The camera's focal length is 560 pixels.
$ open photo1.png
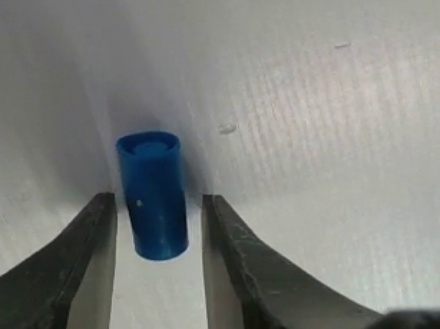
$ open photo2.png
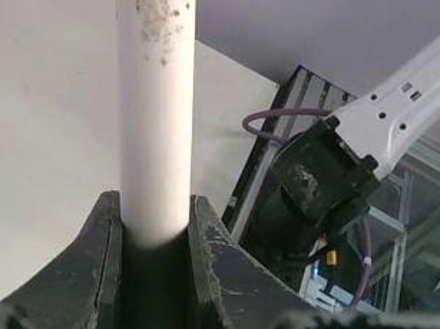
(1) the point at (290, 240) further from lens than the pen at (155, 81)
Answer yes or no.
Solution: Yes
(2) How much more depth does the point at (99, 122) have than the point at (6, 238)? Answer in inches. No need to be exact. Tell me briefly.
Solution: About 5 in further away.
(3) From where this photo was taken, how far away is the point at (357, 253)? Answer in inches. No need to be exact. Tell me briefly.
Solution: Estimated at 25 in.
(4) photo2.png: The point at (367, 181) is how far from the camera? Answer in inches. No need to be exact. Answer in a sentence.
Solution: It's 19 in away.
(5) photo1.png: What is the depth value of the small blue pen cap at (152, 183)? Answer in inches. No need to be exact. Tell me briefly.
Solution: Looks like 5 in.
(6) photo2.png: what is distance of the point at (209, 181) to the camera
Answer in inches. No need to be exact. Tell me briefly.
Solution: Approximately 24 in.
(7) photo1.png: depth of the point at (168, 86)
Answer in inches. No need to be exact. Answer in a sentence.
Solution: Its depth is about 5 in.
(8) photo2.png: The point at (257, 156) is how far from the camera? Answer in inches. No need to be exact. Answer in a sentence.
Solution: The point at (257, 156) sits about 26 in away.
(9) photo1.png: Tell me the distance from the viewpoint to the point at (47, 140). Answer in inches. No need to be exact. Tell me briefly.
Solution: Approximately 6 in.
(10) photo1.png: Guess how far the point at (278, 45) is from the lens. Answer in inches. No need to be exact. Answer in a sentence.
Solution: That's 5 in.
